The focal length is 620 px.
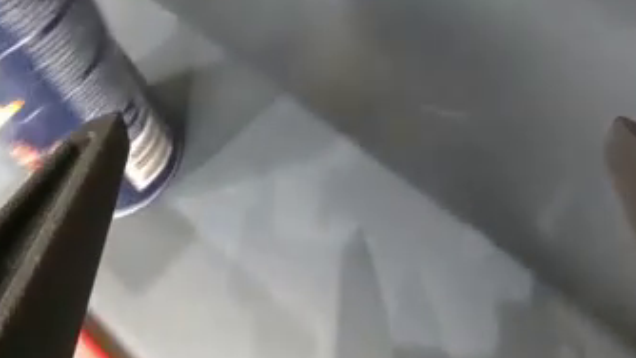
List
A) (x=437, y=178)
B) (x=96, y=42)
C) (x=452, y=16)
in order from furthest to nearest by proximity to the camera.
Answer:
(x=452, y=16) > (x=437, y=178) > (x=96, y=42)

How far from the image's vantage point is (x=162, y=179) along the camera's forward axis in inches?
11.99

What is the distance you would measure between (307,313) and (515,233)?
104 mm

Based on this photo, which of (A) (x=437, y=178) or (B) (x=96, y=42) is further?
(A) (x=437, y=178)

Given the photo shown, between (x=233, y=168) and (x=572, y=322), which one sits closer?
(x=572, y=322)

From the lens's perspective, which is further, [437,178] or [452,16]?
[452,16]

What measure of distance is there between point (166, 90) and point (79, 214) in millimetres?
260

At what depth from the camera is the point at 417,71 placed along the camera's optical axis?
341 millimetres

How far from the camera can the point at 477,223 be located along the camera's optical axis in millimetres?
297

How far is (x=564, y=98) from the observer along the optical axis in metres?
0.325

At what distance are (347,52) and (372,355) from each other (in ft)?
0.551

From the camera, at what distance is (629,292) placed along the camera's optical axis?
0.277 m

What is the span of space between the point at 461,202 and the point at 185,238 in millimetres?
136

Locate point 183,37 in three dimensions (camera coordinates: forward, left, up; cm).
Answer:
(36.4, 7.9, 8.4)

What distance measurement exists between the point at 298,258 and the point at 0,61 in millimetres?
158

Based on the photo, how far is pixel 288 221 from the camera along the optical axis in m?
0.306

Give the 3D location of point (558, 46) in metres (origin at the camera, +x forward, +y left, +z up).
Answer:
(0.340, -0.134, 0.074)

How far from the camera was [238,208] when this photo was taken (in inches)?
12.25

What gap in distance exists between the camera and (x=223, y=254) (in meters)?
0.300

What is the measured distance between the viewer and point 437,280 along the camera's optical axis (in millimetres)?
286

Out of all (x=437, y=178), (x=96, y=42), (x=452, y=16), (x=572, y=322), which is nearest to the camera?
(x=96, y=42)

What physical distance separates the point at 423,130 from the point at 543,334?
115 mm

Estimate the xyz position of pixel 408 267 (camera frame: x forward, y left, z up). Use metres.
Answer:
(0.290, -0.042, -0.041)
